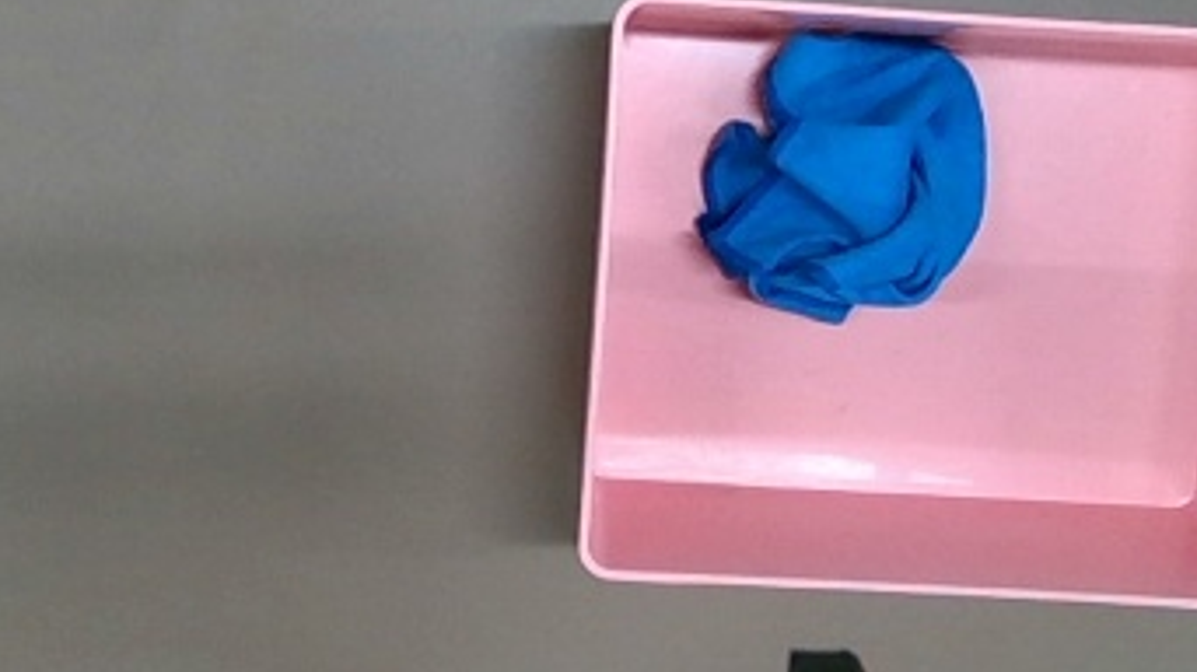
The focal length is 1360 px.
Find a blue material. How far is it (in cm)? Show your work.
Pixel: (845, 208)
Edges: (709, 160), (983, 194)
Apparent size = sqrt((983 - 709)**2 + (194 - 160)**2) = 276 px
True size ~ 12.7 cm
Depth = focal length * true size / apparent size = 1360 * 12.7 / 276 = 62.6 cm
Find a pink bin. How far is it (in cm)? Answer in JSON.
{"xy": [1118, 411], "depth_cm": 66.1}
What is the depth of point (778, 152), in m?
0.611
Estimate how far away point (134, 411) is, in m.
0.663
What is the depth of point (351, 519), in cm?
66.9
